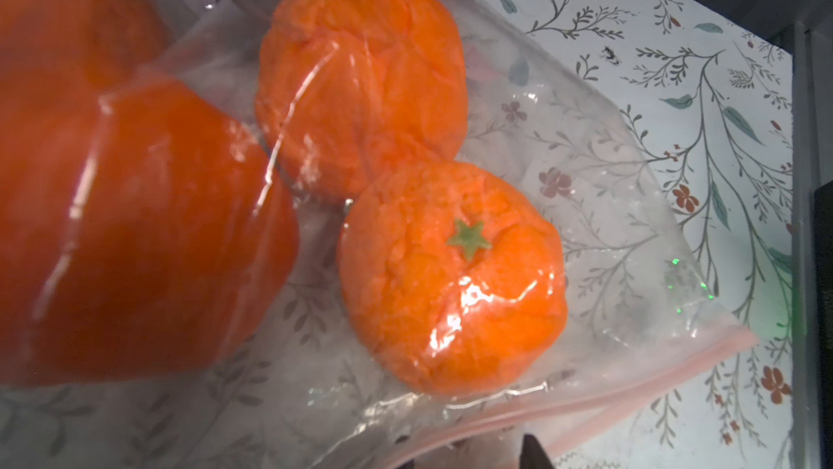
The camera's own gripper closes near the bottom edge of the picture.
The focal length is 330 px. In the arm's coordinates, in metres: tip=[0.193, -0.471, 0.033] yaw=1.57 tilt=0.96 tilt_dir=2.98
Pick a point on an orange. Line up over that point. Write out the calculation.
Orange: at (449, 252)
Going straight down, the gripper lands at: (452, 450)
Offset right in the picture ~ -0.011 m
Offset up in the picture ~ 0.042 m
Picture right, in the arm's axes = (cos(yaw), sin(yaw)) = (cos(1.57), sin(1.57)) = (0.001, 1.000)
Picture up, in the arm's axes = (-sin(yaw), cos(yaw)) = (-1.000, 0.001)
Move = offset right * picture right + offset up * picture up = -0.011 * (0.001, 1.000) + 0.042 * (-1.000, 0.001) = (-0.042, -0.011) m
Target = tip + move = (0.193, -0.471) + (-0.042, -0.011) = (0.151, -0.482) m
Distance to move = sqrt((-0.042)**2 + (-0.011)**2) = 0.043 m
Lined up before moving (within 0.02 m)? 0.043 >= 0.02, so no
